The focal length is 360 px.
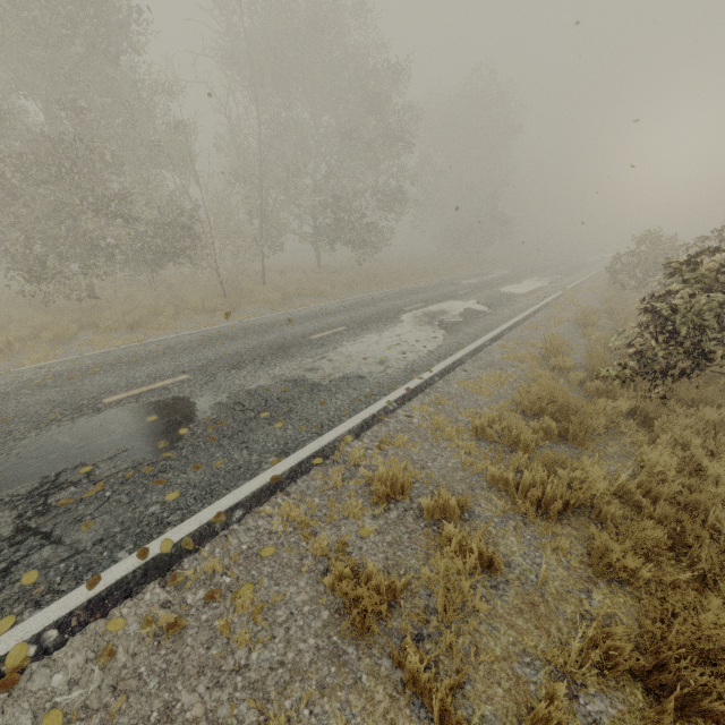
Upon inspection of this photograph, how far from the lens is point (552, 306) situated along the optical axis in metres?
15.6

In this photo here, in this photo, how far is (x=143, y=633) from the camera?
2.85 m

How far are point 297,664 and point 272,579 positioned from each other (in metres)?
0.78

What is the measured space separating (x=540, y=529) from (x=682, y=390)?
5.01 meters

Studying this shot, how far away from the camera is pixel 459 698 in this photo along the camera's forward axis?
2.52 meters

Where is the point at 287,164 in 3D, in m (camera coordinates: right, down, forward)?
(-4.59, -12.04, 22.08)

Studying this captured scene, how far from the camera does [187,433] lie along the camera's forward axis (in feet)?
17.4

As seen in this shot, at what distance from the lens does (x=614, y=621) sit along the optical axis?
3088 millimetres

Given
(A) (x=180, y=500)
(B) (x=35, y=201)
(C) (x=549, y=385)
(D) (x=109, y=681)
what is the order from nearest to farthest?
(D) (x=109, y=681), (A) (x=180, y=500), (C) (x=549, y=385), (B) (x=35, y=201)

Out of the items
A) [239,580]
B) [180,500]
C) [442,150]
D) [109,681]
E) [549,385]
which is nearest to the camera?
[109,681]

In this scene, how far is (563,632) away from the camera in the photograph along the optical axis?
296cm

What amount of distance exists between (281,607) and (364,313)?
10.7 m

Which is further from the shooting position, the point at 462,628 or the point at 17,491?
the point at 17,491

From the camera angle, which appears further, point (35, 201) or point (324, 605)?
point (35, 201)

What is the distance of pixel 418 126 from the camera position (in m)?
34.7

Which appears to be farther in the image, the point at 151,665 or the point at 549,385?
the point at 549,385

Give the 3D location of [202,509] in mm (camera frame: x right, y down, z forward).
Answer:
(-1755, 1606, 3969)

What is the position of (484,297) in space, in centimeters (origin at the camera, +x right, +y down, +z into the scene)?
(553, -296, 1645)

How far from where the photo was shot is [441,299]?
1573 centimetres

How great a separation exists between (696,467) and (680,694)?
4027mm

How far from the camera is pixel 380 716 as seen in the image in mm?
2416

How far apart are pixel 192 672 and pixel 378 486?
2.24 metres
